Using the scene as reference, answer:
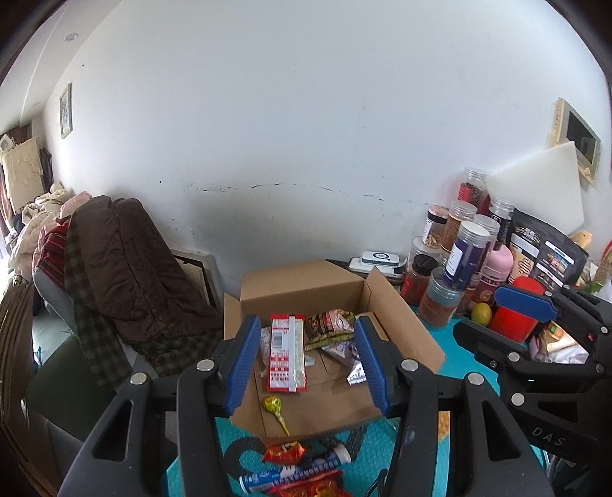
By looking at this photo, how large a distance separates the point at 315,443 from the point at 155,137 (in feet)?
3.176

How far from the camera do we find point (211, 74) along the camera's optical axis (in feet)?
1.552

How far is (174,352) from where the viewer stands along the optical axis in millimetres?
628

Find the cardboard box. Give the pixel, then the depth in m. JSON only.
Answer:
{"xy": [405, 325], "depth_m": 0.322}

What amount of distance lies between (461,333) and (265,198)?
0.605 m

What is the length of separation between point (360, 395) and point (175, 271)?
0.699 m

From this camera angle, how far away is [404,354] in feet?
1.036

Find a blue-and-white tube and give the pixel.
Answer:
(295, 467)

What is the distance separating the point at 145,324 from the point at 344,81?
0.846 meters

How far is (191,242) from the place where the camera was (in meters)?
0.838

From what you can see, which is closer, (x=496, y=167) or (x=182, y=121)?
(x=496, y=167)

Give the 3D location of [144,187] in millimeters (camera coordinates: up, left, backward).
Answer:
(298, 671, -778)

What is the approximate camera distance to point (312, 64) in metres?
0.407

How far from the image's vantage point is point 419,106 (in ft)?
1.276

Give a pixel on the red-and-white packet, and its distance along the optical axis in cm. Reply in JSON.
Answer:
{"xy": [286, 352], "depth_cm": 34.1}

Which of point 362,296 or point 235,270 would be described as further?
point 235,270

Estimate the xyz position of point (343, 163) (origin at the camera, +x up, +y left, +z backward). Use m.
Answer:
(0.226, -0.091, -0.523)

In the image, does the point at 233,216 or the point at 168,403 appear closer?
the point at 168,403

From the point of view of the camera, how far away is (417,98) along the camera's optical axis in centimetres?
38.0

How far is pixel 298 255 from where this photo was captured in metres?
0.705

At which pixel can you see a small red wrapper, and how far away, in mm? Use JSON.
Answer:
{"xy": [284, 451], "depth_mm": 216}
